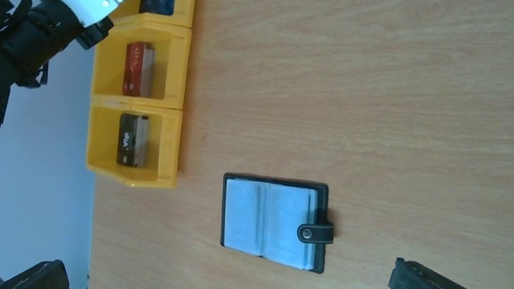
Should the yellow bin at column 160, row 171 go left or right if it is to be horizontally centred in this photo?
Right

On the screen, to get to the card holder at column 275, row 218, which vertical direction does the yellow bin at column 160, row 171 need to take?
Down

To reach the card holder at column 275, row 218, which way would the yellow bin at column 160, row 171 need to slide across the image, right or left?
Right

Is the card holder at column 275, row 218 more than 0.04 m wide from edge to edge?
Yes

